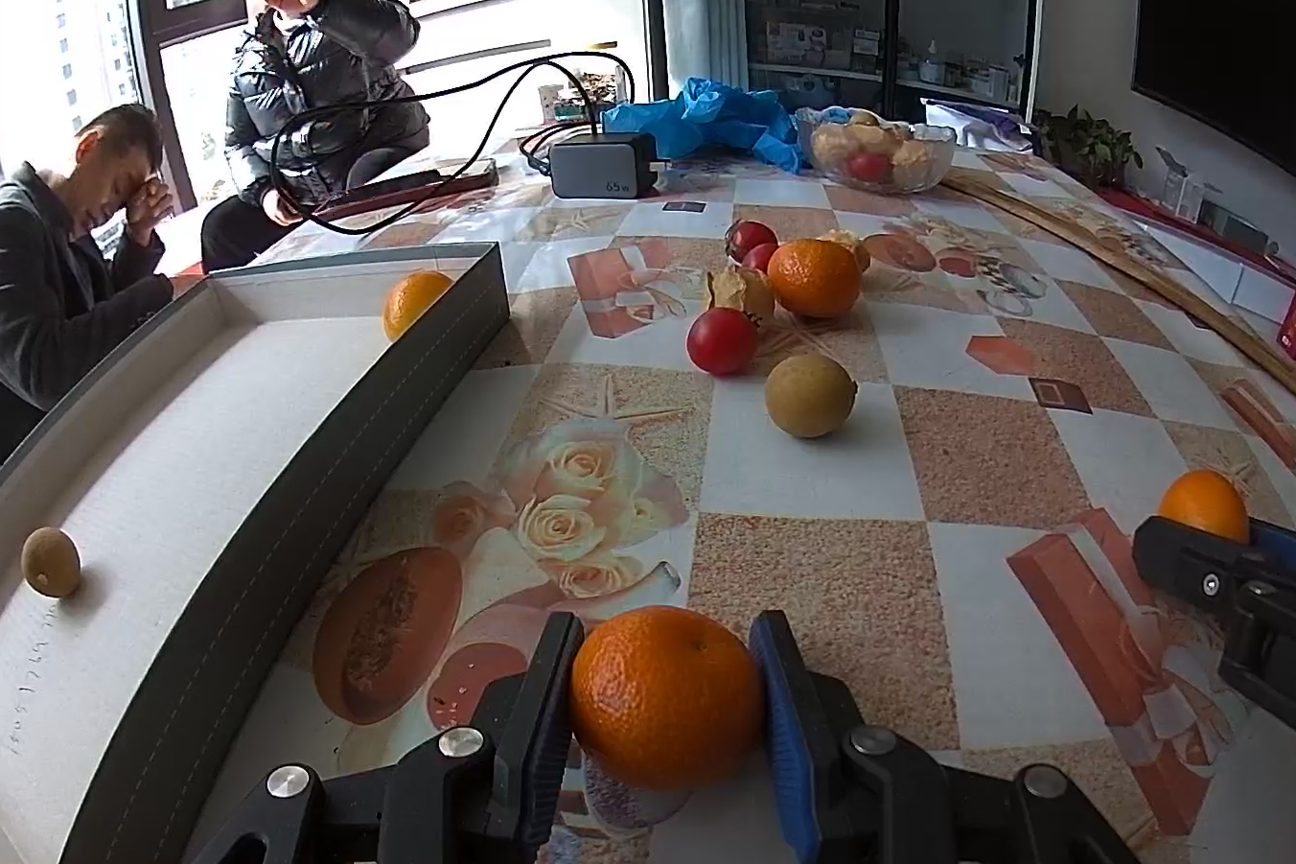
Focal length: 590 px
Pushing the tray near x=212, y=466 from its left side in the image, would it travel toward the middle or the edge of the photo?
the middle
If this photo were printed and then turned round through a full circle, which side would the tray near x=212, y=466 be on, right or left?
left
